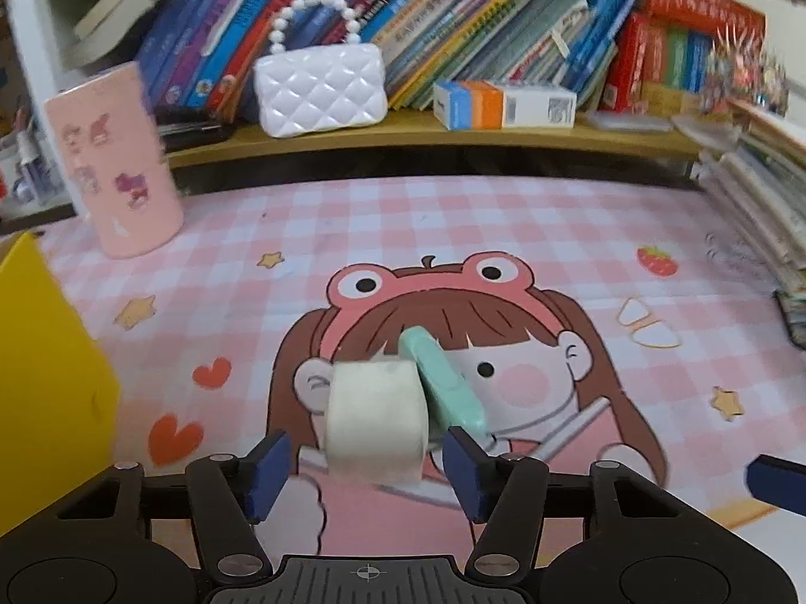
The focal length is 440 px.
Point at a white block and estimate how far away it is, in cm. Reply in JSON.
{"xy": [376, 412], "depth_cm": 18.0}
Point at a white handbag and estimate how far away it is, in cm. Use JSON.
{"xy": [330, 87], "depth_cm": 36.8}
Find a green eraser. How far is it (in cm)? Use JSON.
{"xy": [454, 404], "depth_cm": 19.1}
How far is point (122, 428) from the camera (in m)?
0.218
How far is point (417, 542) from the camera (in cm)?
17.0
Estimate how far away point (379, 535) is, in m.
0.173
